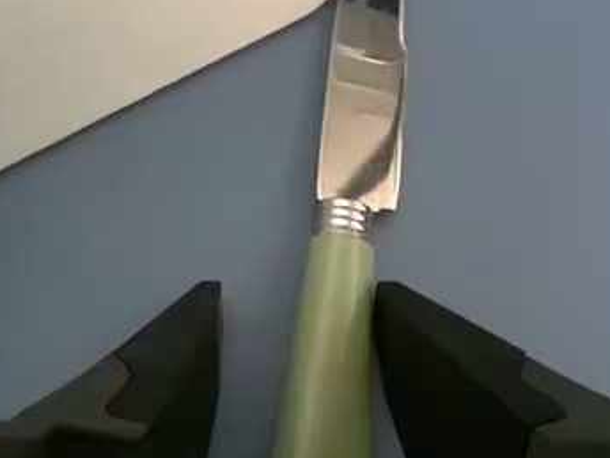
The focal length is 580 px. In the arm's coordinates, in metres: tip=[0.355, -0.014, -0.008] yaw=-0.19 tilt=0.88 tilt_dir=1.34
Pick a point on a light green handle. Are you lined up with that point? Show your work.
Light green handle: pixel (318, 325)
Where the gripper would land if lowered vertically: (296, 305)
Error right in the image: about 0.003 m
Error up in the image: about -0.006 m
Image right, in the arm's axes = (cos(yaw), sin(yaw)) = (cos(-0.19), sin(-0.19)) = (0.982, -0.189)
Image up, in the arm's axes = (-sin(yaw), cos(yaw)) = (0.189, 0.982)
Move = error right * image right + error up * image up = 0.003 * (0.982, -0.189) + (-0.006) * (0.189, 0.982) = (0.002, -0.006) m
New position = tip + move = (0.355, -0.014) + (0.002, -0.006) = (0.357, -0.020) m
Length of the move = sqrt(0.002^2 + (-0.006)^2) = 0.006 m
Lined up (within 0.02 m)? 0.006 < 0.02, so yes
